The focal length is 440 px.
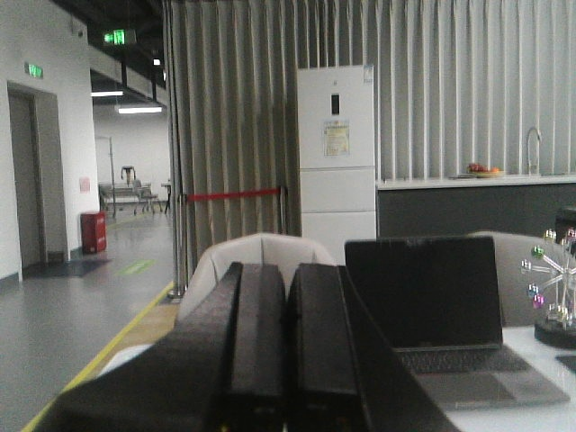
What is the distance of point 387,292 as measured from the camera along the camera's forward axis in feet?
2.868

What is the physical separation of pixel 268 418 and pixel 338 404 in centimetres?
1.2

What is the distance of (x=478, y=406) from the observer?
25.71 inches

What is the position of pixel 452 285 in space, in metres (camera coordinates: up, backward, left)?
(-0.177, -0.875, -0.322)

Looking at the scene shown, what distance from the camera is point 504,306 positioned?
1.138m

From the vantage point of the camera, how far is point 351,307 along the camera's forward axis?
9.6 centimetres

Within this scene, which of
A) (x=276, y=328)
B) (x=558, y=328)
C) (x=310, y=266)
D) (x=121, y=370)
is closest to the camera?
(x=121, y=370)

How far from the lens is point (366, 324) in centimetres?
8.9

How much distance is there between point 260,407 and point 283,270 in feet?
3.889

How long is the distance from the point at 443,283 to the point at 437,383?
217 mm

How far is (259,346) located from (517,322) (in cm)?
119.3

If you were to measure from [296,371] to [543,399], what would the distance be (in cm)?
74.3

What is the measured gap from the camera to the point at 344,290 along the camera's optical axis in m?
0.103

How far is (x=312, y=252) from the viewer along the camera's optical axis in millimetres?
1244

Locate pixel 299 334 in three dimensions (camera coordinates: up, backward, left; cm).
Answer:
(-2.6, -8.5, -0.2)

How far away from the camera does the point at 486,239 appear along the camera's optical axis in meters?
0.885

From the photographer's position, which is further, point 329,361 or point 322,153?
point 322,153

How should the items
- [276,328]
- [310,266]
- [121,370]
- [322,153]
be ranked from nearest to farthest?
[121,370] → [276,328] → [310,266] → [322,153]

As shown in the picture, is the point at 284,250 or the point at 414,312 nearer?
the point at 414,312

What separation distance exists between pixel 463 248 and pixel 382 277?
6.76 inches

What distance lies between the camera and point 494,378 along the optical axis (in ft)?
2.372

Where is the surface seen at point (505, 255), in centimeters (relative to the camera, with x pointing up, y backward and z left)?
(-15.5, -116.8, -56.9)

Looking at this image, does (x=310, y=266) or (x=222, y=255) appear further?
(x=222, y=255)
